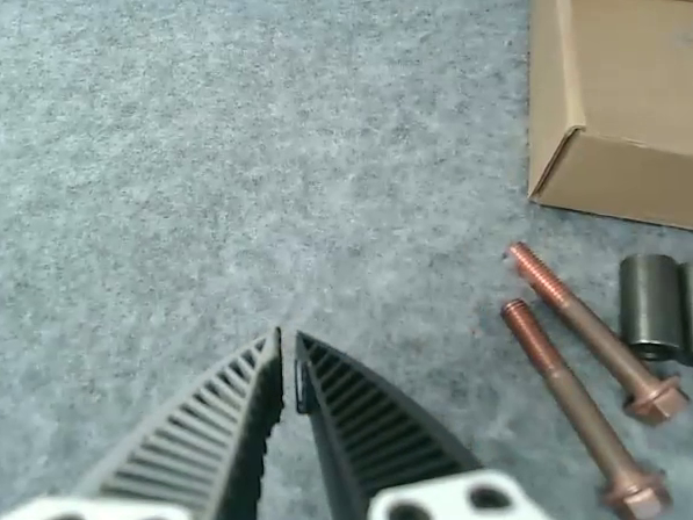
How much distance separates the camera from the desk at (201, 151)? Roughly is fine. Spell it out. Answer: eight inches
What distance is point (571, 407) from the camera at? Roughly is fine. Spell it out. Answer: six inches
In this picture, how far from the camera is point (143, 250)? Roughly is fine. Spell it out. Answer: seven inches
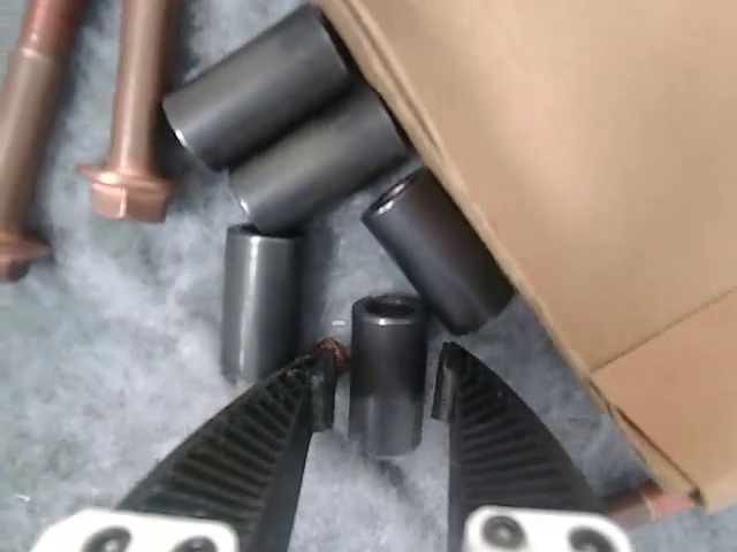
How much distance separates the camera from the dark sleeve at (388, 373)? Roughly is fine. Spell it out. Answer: four inches
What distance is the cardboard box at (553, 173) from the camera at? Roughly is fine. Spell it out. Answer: five inches
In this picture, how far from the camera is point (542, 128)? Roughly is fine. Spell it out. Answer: five inches
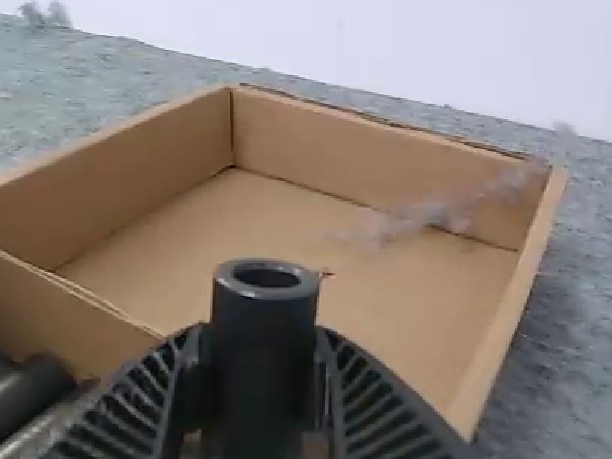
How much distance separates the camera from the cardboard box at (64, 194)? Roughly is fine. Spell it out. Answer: ten inches
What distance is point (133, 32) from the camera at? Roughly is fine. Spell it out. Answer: twenty inches
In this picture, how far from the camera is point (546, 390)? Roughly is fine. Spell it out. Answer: nine inches
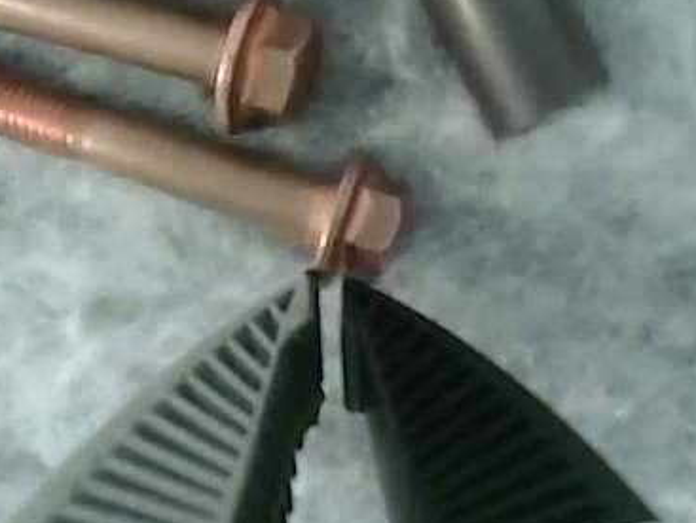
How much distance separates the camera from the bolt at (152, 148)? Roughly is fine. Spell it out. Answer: five inches
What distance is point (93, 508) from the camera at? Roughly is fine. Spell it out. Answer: four inches
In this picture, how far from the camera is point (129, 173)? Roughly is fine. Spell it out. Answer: five inches
